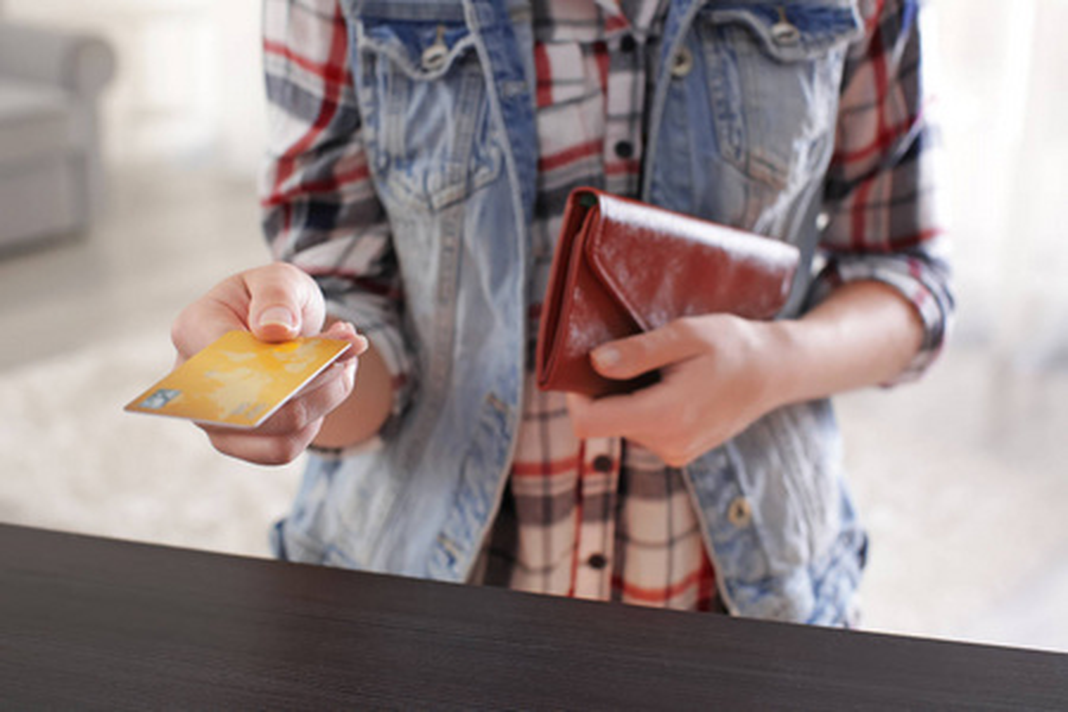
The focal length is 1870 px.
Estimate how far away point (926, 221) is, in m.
1.37
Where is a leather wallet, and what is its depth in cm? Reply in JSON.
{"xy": [646, 283], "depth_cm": 120.5}
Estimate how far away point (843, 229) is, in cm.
140.0
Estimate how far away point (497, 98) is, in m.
1.27
